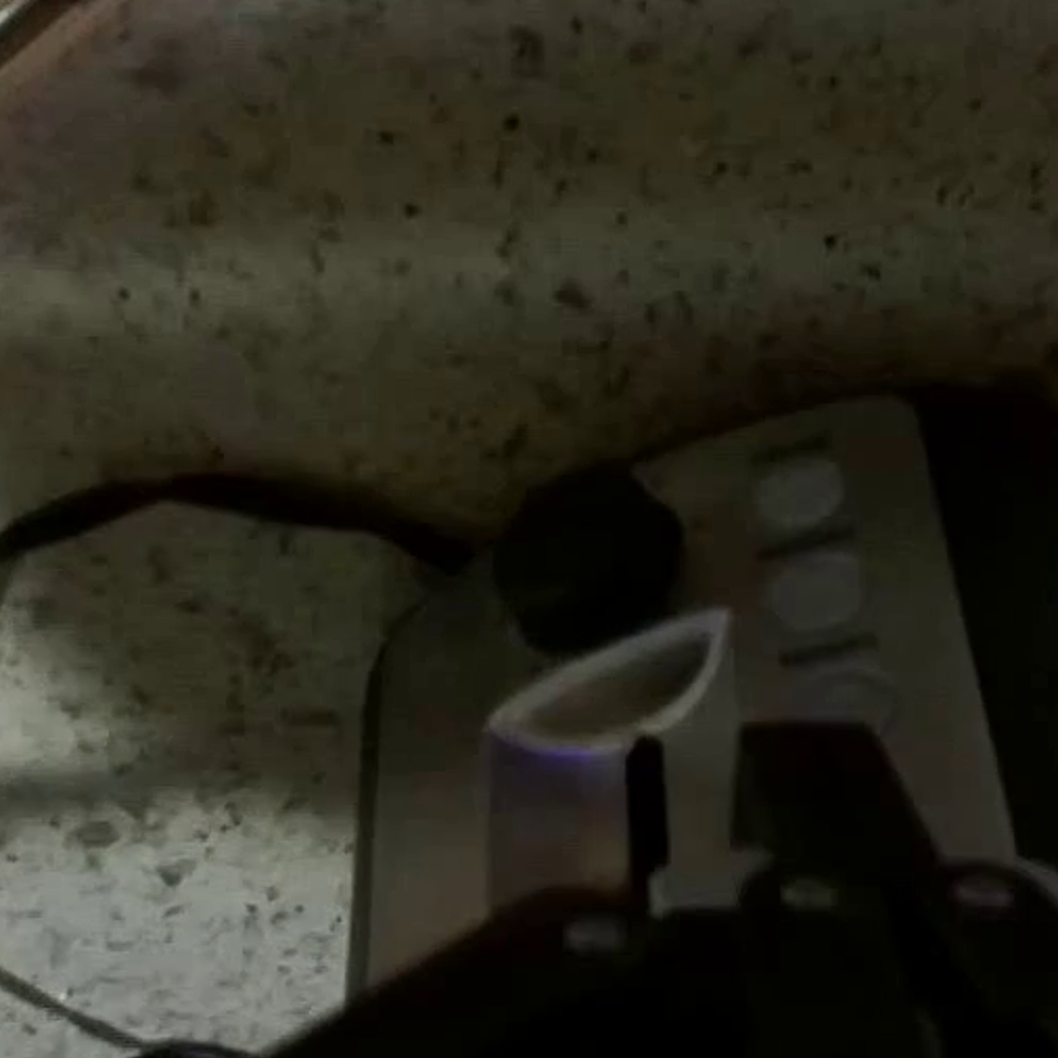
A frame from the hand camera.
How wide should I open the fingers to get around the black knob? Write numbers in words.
Three centimetres
